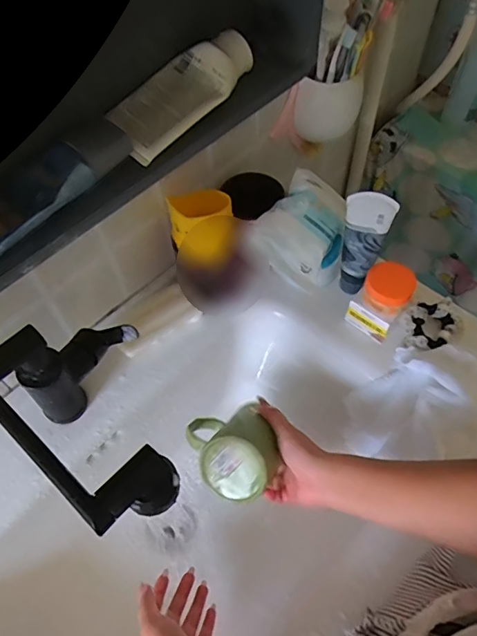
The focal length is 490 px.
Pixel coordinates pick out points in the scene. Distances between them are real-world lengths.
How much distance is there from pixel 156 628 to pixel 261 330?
37.9 centimetres

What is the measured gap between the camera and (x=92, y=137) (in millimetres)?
416

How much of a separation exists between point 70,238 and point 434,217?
73.2cm

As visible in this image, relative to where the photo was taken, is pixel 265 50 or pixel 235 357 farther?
pixel 235 357

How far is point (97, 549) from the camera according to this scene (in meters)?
0.588

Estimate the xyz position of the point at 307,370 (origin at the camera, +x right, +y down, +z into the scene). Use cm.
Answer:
(9.1, 6.9, 63.6)

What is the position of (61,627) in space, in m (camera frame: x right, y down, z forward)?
(-0.192, 0.336, 0.529)

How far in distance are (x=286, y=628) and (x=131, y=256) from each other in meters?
0.445

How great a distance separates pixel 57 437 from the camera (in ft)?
1.909

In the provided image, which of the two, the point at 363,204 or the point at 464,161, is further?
the point at 464,161

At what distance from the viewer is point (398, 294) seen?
1.923 ft

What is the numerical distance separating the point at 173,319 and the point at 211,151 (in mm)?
224

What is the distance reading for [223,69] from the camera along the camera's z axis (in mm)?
463

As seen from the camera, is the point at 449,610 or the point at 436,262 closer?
the point at 449,610

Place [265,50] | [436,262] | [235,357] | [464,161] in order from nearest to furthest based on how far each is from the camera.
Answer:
1. [265,50]
2. [235,357]
3. [464,161]
4. [436,262]

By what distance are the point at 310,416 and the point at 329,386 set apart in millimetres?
50

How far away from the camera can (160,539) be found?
2.081 feet

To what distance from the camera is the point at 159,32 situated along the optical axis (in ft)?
1.557

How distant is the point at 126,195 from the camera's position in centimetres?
44.4

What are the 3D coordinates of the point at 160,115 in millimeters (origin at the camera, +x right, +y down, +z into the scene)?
(-74, -191, 460)

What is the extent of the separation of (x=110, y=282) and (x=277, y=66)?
32.1 cm

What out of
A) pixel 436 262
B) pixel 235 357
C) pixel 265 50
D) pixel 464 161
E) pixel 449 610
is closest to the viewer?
pixel 449 610

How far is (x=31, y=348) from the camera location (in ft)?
1.535
